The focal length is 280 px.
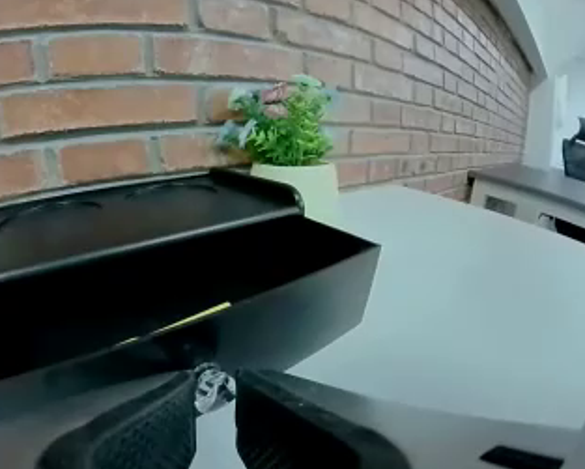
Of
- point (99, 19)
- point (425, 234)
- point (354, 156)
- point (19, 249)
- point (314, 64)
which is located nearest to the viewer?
point (19, 249)

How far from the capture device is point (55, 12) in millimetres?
179

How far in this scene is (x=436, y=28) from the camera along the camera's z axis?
675mm

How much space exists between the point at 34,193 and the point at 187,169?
19.2 centimetres

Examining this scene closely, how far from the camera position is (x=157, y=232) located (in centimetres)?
15.3

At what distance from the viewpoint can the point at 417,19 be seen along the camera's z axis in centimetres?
60.5

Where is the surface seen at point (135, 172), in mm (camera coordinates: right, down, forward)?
(-185, -77, 299)

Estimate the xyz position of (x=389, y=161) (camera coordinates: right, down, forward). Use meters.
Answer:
(0.228, -0.166, 0.658)

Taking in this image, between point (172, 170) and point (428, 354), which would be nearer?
point (428, 354)

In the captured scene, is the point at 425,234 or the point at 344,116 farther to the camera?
the point at 344,116

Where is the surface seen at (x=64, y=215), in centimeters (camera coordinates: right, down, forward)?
(-16.5, -1.4, 16.2)

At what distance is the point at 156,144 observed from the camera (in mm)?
306

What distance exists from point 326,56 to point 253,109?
207 mm

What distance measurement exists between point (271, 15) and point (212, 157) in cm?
23.2

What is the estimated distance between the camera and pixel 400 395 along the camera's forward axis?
0.506 ft

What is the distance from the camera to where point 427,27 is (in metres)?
0.64

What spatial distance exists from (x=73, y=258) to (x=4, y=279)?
3.7 cm

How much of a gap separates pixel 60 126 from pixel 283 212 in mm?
258

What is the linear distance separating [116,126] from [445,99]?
34.83 inches

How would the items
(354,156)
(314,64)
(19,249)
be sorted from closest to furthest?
(19,249) < (314,64) < (354,156)

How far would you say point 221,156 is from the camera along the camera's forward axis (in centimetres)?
37.2

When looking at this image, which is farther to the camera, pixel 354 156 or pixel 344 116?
pixel 354 156

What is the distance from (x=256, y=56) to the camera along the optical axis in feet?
1.19
